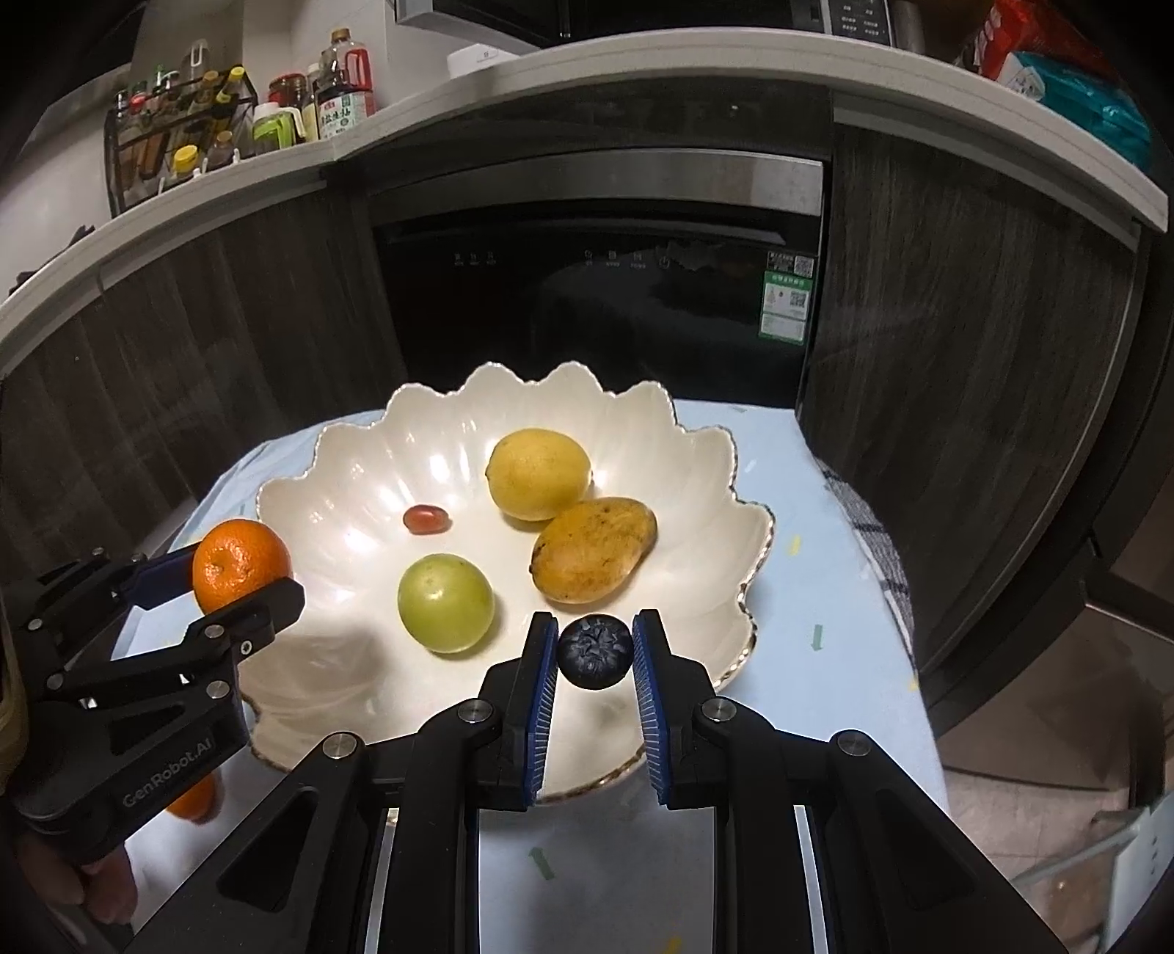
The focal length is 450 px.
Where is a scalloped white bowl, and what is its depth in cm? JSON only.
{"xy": [345, 470], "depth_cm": 27.0}
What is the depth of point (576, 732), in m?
0.173
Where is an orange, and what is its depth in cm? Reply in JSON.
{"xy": [239, 563], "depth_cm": 12.7}
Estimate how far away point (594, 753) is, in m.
0.148
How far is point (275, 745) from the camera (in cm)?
12.1
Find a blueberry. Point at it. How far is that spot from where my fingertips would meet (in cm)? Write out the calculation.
Where the fingertips would meet: pixel (596, 632), depth ~ 12.9 cm
Blueberry: pixel (595, 652), depth ~ 11.0 cm
Forward = object depth - fingertip depth = 11.0 - 12.9 = -1.9 cm
Right of the fingertips ~ -0.1 cm
Down from the fingertips ~ 0.0 cm
Distance = sqrt(forward**2 + right**2 + down**2) = sqrt((-1.9)**2 + (-0.1)**2 + 0.0**2) = 1.9 cm
